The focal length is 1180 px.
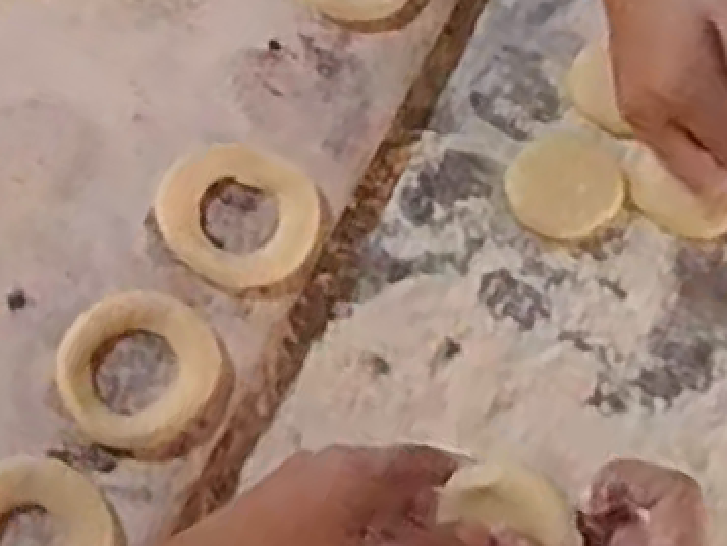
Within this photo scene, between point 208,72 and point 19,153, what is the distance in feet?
0.396

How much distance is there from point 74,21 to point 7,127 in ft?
0.267

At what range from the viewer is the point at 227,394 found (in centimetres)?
61.7

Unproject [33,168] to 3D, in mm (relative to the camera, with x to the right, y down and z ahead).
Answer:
(-186, -59, 645)

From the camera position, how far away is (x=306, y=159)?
67.3 cm

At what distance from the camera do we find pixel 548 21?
0.754m

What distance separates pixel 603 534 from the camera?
523 mm

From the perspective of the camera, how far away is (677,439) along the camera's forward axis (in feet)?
2.187

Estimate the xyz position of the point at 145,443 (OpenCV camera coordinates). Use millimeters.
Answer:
(-111, 86, 597)

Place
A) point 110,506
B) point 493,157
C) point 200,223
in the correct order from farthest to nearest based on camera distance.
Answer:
point 493,157
point 200,223
point 110,506

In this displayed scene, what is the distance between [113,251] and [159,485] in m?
0.129

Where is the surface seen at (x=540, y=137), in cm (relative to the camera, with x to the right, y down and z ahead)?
(10.4, -8.2, 72.0)

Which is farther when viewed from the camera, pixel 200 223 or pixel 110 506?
pixel 200 223

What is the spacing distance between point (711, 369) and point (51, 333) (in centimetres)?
36.2

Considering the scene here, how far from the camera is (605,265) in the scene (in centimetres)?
69.9

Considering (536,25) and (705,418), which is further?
(536,25)

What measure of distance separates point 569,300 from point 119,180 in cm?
26.2

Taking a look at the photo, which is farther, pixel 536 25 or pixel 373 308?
pixel 536 25

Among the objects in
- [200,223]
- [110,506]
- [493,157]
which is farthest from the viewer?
[493,157]

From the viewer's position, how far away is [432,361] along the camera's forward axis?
2.177 feet

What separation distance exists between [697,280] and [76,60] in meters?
0.380

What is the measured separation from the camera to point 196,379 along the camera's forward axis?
24.12 inches

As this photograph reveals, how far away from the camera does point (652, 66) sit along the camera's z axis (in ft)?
1.954
